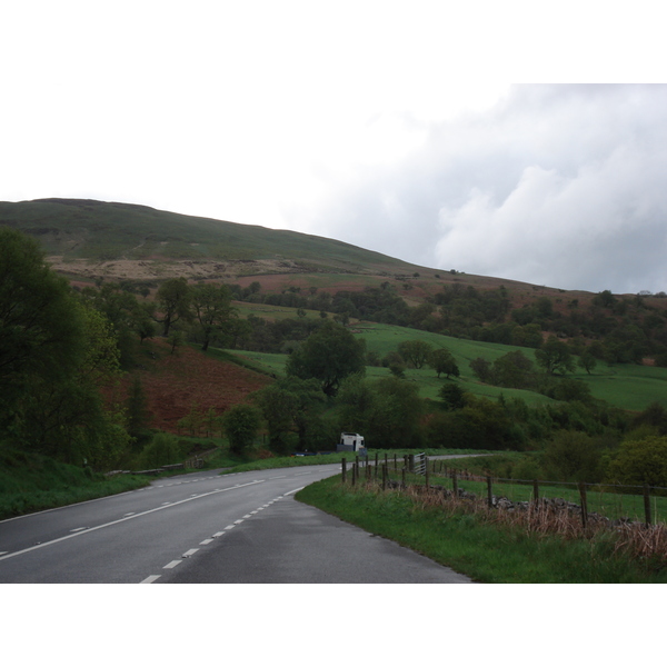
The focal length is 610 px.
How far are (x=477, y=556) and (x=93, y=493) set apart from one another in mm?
21497

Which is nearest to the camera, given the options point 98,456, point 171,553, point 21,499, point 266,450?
point 171,553

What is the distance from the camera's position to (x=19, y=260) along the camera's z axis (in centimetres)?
2273

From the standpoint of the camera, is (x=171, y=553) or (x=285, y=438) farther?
(x=285, y=438)

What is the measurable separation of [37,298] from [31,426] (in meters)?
15.6

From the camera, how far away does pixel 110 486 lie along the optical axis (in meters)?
30.2

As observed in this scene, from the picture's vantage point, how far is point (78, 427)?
37219 millimetres

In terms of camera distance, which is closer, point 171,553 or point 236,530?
point 171,553

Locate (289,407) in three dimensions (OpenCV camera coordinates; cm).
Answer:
(-496, 835, 6881)

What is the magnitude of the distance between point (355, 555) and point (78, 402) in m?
28.1

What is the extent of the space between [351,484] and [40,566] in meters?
15.9

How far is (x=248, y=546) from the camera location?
12.0 m

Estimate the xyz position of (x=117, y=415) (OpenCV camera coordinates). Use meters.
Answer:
(-15.86, 5.99, 44.66)

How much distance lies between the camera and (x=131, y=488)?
32.8 meters

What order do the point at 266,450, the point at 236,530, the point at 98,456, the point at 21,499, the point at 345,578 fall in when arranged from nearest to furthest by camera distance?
the point at 345,578 → the point at 236,530 → the point at 21,499 → the point at 98,456 → the point at 266,450

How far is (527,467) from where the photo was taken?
167 ft

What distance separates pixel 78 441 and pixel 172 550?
95.1ft

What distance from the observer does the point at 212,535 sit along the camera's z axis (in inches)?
543

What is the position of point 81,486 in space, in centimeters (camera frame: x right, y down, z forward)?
(-1173, 712, 2836)

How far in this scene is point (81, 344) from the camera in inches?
963

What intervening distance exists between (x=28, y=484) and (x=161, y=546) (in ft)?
50.1

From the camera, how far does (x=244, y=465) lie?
51.9 metres

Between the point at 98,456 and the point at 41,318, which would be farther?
the point at 98,456
